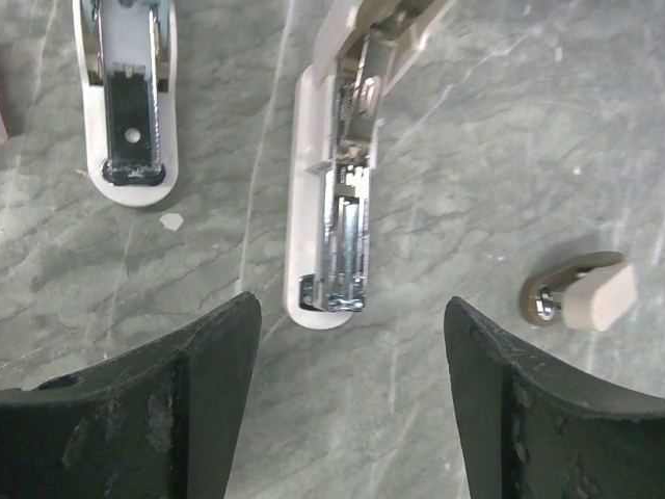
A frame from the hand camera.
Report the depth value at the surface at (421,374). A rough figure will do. 21 cm
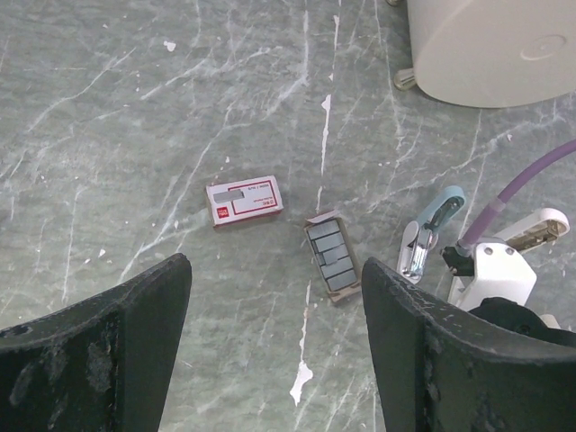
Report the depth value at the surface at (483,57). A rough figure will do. 39 cm
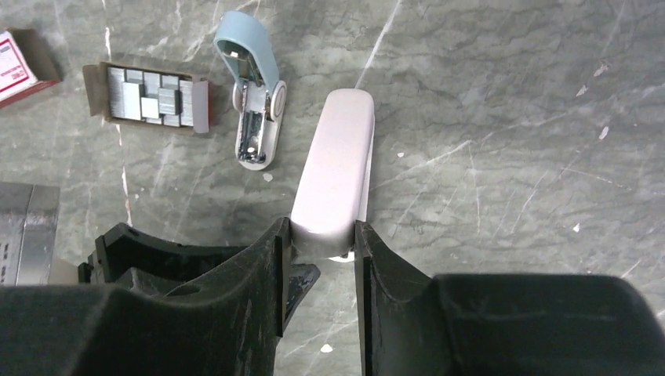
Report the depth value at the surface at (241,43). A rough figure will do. 16 cm
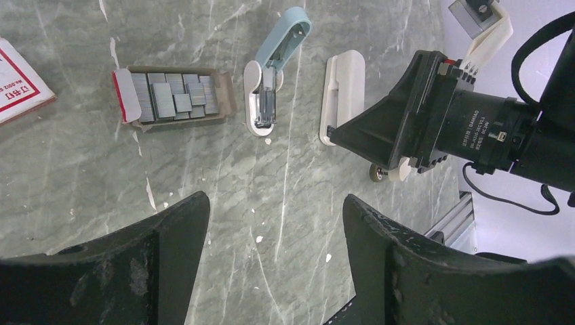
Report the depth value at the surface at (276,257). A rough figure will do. 30 cm
